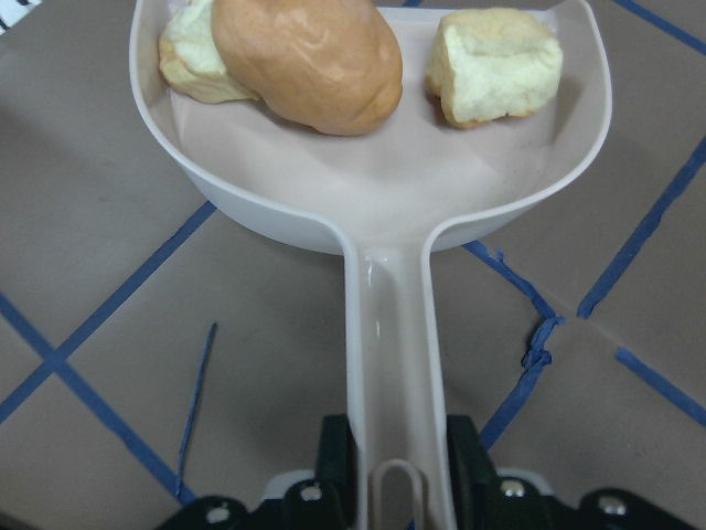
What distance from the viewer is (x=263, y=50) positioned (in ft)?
0.694

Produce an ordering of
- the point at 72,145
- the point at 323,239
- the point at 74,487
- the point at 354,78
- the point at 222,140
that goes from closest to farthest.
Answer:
1. the point at 323,239
2. the point at 354,78
3. the point at 222,140
4. the point at 74,487
5. the point at 72,145

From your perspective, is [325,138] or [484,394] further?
[484,394]

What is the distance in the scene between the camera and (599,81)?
22.7cm

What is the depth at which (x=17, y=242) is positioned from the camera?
358mm

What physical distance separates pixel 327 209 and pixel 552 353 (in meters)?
0.183

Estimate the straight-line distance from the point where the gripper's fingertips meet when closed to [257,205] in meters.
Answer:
0.096

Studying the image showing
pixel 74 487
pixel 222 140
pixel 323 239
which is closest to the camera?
pixel 323 239

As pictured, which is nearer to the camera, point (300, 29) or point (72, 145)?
point (300, 29)

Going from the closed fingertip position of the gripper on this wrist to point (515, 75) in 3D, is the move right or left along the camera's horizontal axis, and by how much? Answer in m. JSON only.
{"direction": "right", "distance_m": 0.059}

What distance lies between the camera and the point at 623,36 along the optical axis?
393mm

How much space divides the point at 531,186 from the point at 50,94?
36.7 centimetres

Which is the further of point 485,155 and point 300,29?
point 485,155

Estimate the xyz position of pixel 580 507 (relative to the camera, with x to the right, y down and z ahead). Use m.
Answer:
(0.048, 0.051, 0.108)

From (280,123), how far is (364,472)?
0.166m

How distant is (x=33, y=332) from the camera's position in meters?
0.339

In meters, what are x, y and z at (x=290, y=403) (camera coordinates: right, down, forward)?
(-0.041, 0.085, 0.319)

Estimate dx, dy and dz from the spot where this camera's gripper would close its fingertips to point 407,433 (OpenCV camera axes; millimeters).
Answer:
(4, -6, -1)

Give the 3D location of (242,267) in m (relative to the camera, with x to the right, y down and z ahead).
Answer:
(-0.077, 0.001, 0.347)

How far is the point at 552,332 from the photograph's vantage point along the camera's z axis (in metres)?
0.327

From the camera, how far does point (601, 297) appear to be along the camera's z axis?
33.3cm

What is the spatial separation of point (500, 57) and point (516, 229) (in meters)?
0.146

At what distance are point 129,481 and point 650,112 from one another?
17.01 inches

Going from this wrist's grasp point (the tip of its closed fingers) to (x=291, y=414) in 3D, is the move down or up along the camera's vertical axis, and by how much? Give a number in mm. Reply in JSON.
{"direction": "down", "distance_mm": 34}

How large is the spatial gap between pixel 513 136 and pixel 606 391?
175 mm

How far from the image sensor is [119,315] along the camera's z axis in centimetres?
34.0

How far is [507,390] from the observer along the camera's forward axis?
317 millimetres
